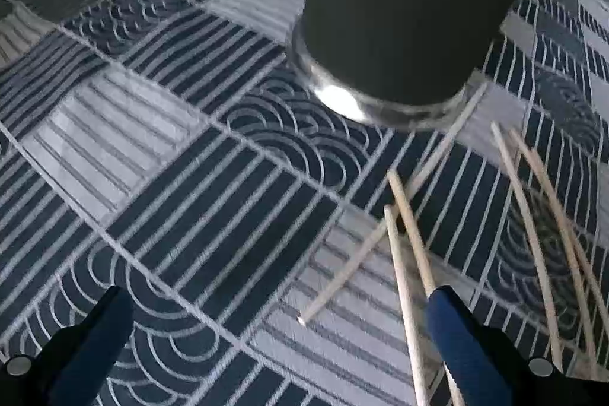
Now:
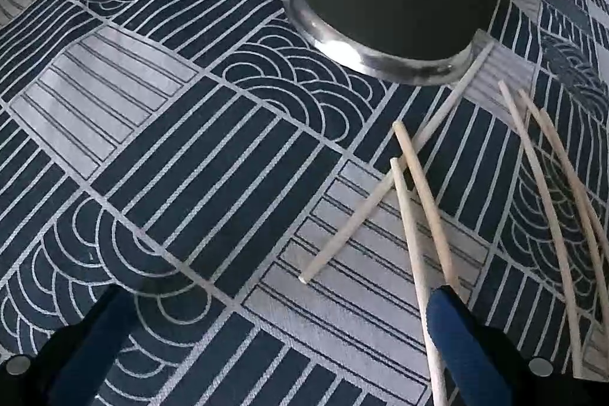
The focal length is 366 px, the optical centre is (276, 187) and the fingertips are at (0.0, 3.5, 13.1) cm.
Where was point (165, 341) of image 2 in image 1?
[177, 375]
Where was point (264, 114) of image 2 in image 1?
[266, 164]
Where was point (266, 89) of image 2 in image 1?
[268, 139]
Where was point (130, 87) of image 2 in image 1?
[139, 133]
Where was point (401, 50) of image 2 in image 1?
[396, 95]
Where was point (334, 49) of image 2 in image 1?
[333, 97]
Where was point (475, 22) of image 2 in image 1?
[472, 63]
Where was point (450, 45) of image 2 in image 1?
[446, 88]
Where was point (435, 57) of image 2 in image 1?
[430, 101]
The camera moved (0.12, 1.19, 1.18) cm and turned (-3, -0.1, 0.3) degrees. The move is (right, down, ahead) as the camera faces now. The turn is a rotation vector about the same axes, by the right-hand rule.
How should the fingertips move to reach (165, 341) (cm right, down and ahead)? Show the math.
Same point in image 1: (177, 375)
Lens distortion: too large to triangulate
Depth ~ 11.2 cm
Right of the camera ~ -3.7 cm
Down from the camera ~ 5.2 cm
From the fingertips = (right, down, depth) - fingertips = (-3.7, 5.2, 11.2) - (0.0, 3.5, 13.1) = (-3.7, 1.7, -1.9) cm
Between the fingers? maybe
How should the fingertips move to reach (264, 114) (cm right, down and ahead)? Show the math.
Same point in image 1: (266, 164)
Lens distortion: small
Corrected for the turn = (266, 164) rotated by (3, 0.1, -0.3) degrees = (266, 145)
Disparity in y = 145 - 114 = 31 px
Pixels from centre = 145 - 187 = -42 px
Depth = (focal length * move down - pixels from centre * move ahead) / disparity = (366 * 1.19 - (-42) * 1.18) / 31 = (435.54 - (-49.56)) / 31 = 485.1 / 31 = 15.6 cm
Right of the camera = (x - centre x) * depth / focal length = (264 - 276) * 15.6 / 366 = -0.5 cm
Down from the camera = (y - centre y) * depth / focal length = (114 - 187) * 15.6 / 366 = -3.1 cm
From the fingertips = (right, down, depth) - fingertips = (-0.5, -3.1, 15.6) - (0.0, 3.5, 13.1) = (-0.5, -6.6, 2.5) cm
Between the fingers? no
